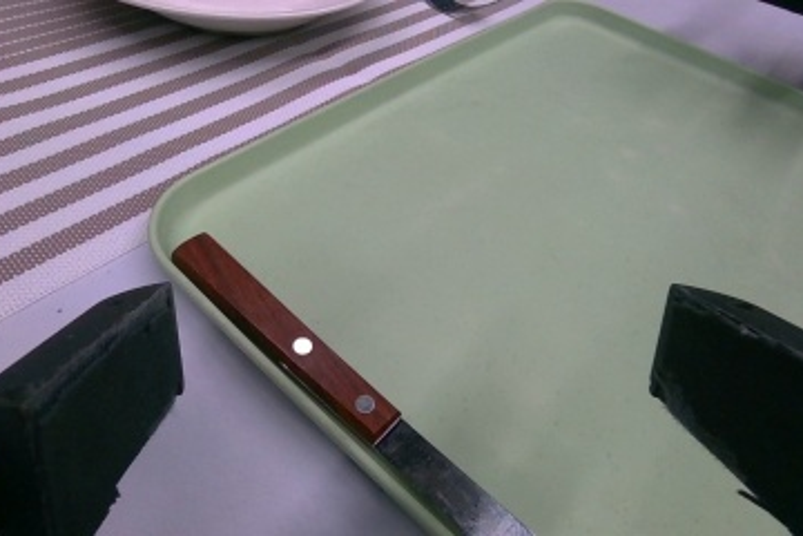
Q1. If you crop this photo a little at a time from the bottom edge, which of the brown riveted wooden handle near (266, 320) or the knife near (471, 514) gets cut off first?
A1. The knife

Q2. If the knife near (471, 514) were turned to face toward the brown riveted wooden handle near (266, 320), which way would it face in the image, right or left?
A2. Left

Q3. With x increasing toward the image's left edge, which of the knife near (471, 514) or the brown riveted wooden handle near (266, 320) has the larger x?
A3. The brown riveted wooden handle

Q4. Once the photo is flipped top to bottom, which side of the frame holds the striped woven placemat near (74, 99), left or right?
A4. Left

